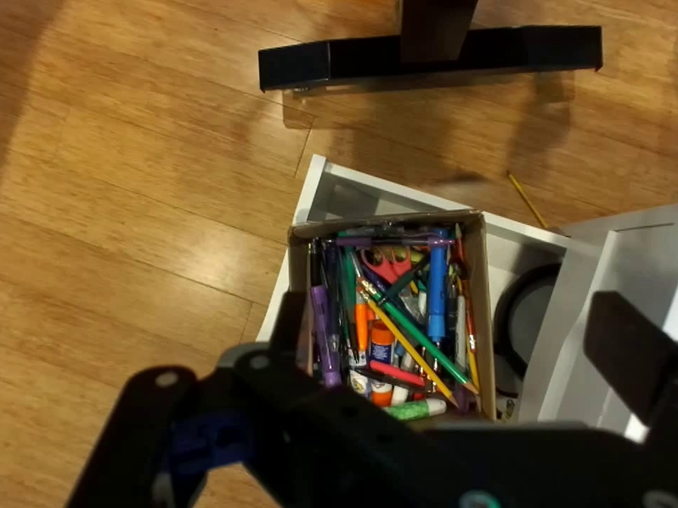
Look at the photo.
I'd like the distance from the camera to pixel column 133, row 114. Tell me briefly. Pixel column 133, row 114 lies at roughly 112.4 centimeters from the camera.
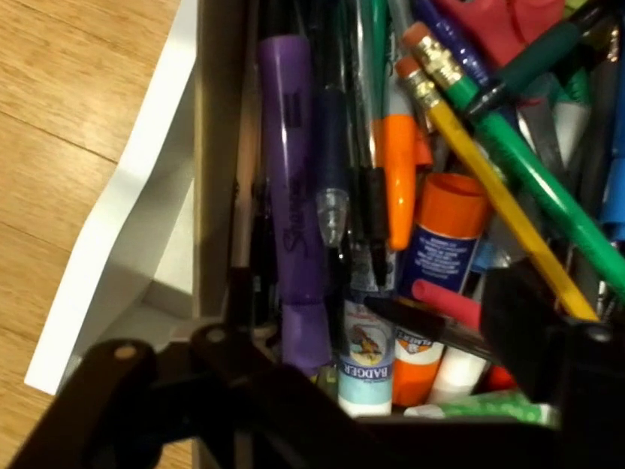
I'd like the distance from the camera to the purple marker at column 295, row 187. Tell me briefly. The purple marker at column 295, row 187 lies at roughly 18.6 centimeters from the camera.
